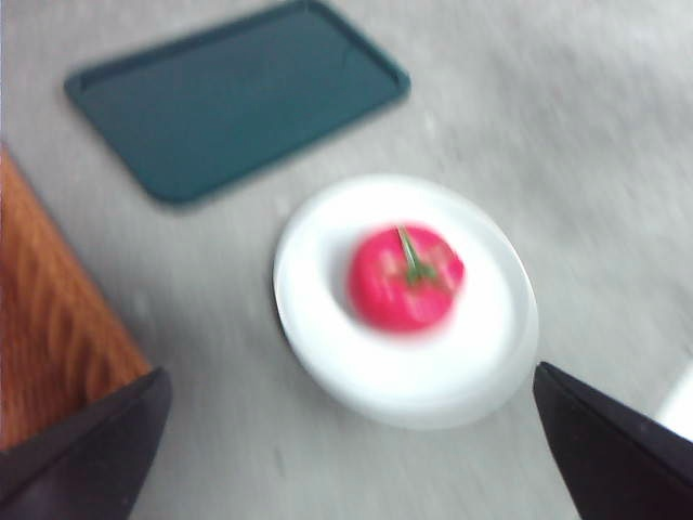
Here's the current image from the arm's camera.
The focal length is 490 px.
**Determine if the end effector, advanced 8 cm along its pointing direction, would still be short of the tomato. Answer yes or no.**
yes

**Forward distance along the approach axis, fingertips to the plate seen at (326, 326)?**
For the fingertips to be even with the plate, the arm must advance 19 cm.

**I need to line up with the tomato. How far sideways?**
The side-to-side move that centers the gripper on the tomato is 3 cm to the right.

**left or right of the jaws: the plate**
In the photo, the plate is found to the left of the gripper.

